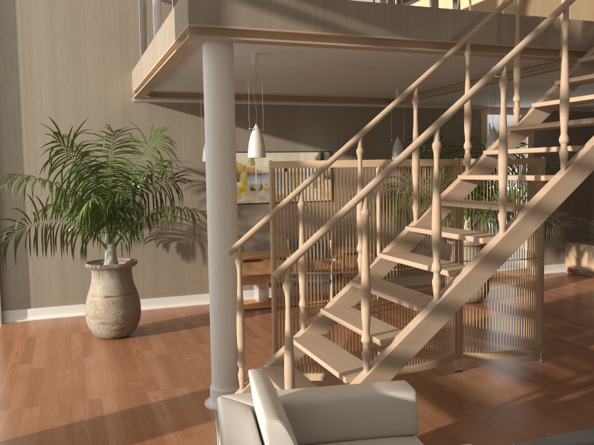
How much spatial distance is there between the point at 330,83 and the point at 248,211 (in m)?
1.92

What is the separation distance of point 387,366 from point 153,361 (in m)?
2.66

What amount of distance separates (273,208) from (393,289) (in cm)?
108

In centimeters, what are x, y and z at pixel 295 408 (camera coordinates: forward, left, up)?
(276, 1, -81)

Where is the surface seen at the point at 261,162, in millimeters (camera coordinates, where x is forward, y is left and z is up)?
(7665, 428, 722)

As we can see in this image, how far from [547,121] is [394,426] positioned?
7.41 m

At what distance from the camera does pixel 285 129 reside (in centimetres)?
775

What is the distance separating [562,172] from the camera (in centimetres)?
360

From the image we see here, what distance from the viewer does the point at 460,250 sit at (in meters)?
4.82

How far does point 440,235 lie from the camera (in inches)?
131

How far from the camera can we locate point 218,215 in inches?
163

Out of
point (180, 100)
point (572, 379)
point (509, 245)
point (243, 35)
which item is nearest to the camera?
point (509, 245)

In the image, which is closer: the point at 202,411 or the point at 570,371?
the point at 202,411

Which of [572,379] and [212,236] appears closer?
[212,236]

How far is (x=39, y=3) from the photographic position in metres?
6.72

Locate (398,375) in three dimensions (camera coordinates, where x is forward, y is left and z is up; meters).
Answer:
(4.84, -0.77, -1.17)

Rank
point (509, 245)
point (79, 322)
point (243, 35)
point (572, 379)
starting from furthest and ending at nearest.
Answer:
point (79, 322), point (572, 379), point (243, 35), point (509, 245)

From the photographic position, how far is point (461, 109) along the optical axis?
858 centimetres

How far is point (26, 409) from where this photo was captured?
4.28m

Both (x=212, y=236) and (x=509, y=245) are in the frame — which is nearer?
(x=509, y=245)

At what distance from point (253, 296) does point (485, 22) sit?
446cm

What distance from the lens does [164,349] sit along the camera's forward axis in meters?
5.66

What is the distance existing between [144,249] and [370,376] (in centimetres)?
459
